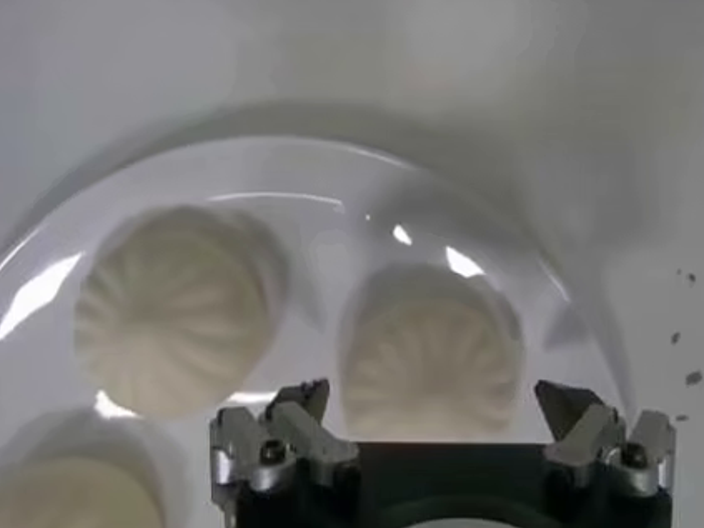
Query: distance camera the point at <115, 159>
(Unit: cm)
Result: 27.5
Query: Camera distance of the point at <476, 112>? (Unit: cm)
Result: 26.4
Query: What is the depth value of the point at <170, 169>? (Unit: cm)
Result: 24.6
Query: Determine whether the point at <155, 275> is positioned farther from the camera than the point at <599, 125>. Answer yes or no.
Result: no
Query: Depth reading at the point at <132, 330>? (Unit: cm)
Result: 22.0
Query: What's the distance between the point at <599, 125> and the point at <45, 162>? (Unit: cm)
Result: 27.2
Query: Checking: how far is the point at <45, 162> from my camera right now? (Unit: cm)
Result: 27.8
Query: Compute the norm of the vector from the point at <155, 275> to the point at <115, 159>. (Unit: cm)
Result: 8.3
